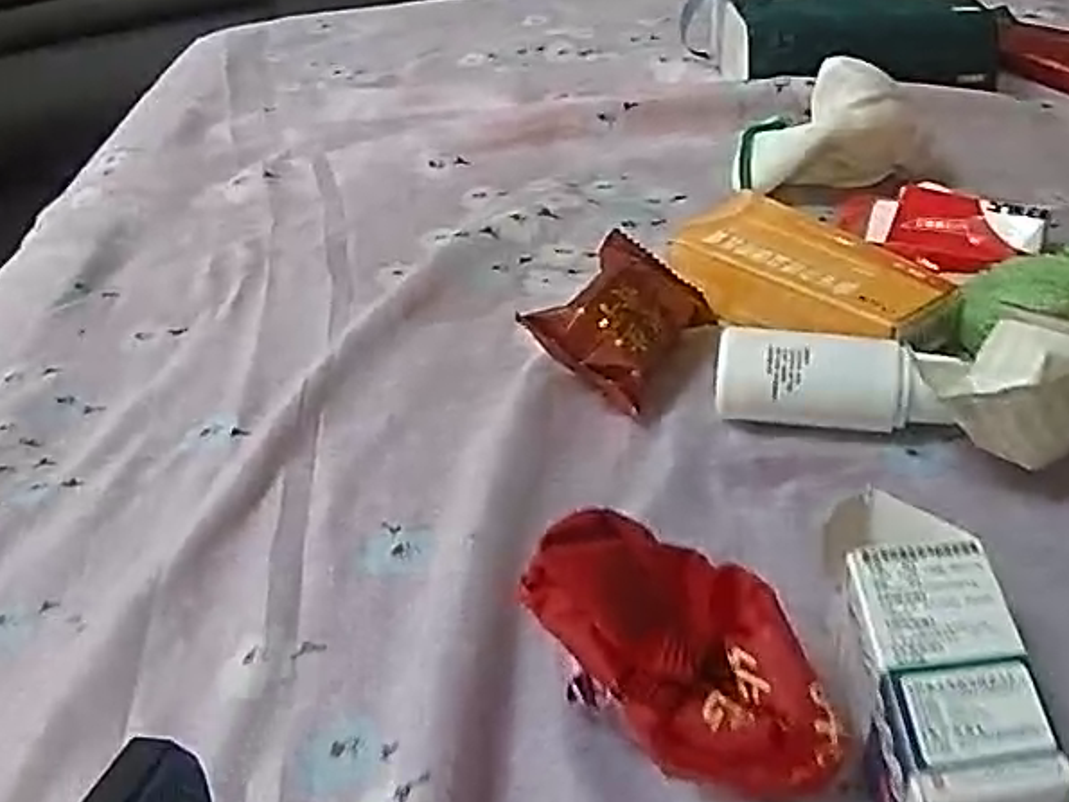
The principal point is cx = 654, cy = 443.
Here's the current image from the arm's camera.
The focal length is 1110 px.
Determine the 3D coordinates of the red wrapper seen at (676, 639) in the camera frame, defined as x forward, y right, z up, and express them in cm. -> (26.1, 0.5, -4.8)
